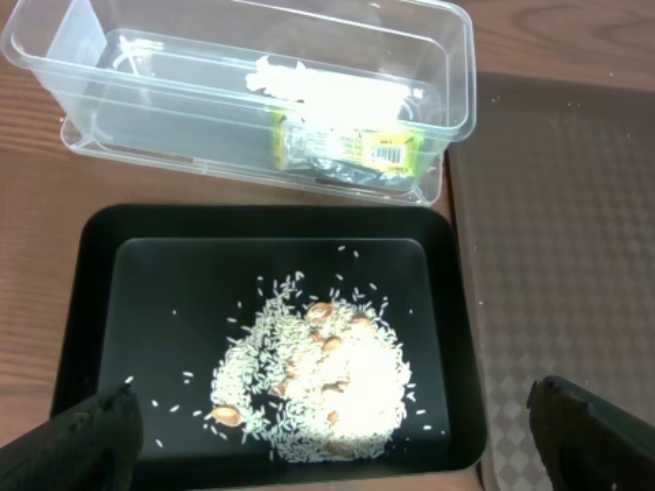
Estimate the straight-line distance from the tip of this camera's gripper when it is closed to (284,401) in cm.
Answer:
23.6

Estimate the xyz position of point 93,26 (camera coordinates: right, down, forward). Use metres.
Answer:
(-0.198, -0.186, 0.374)

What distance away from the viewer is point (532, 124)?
1.457 ft

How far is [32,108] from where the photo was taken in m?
0.39

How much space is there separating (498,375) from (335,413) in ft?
0.43

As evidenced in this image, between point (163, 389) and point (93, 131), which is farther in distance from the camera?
point (93, 131)

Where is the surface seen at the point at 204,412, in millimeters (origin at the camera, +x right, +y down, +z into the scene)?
(-86, 116, 307)

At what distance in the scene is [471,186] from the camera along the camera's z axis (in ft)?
1.33

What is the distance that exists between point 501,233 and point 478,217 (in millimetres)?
25

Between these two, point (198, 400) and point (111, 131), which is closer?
point (198, 400)

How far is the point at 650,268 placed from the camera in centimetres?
39.4

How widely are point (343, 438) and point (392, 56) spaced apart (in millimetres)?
326

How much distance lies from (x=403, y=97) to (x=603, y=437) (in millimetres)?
401

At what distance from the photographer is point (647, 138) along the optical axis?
1.494 ft

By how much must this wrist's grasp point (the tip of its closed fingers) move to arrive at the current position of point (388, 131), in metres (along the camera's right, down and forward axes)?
(0.041, -0.111, 0.205)

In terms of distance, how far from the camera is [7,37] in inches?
11.26

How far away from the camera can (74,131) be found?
377mm

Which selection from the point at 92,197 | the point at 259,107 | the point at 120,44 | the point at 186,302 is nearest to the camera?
the point at 259,107

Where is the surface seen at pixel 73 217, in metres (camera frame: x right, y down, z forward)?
(-0.204, -0.022, 0.355)

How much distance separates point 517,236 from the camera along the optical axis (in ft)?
1.28

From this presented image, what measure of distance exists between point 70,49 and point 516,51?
0.44 meters

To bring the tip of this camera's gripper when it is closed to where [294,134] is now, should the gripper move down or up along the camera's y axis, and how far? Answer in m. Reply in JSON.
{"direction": "up", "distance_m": 0.116}

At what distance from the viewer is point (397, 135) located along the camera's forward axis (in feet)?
0.99

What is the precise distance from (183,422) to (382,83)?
1.123 ft

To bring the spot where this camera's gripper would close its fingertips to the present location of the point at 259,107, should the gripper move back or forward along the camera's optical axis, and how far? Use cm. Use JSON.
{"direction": "forward", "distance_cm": 20.0}

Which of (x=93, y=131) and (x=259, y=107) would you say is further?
(x=93, y=131)

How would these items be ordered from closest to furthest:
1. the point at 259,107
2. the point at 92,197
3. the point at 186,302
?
the point at 259,107
the point at 186,302
the point at 92,197
